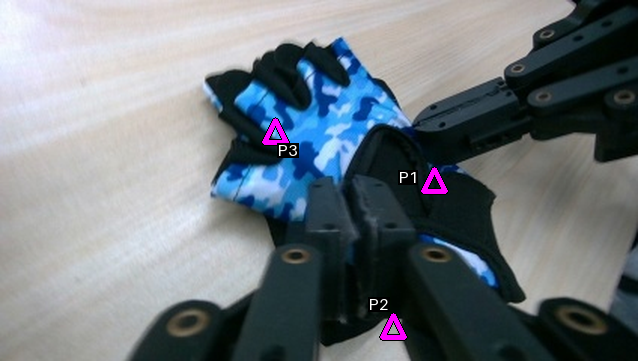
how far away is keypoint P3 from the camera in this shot It's 11.7 cm away.
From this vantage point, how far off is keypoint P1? It's 12.9 cm away.
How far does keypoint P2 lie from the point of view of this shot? 11.1 cm, roughly.
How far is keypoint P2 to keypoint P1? Estimated: 5.7 cm.
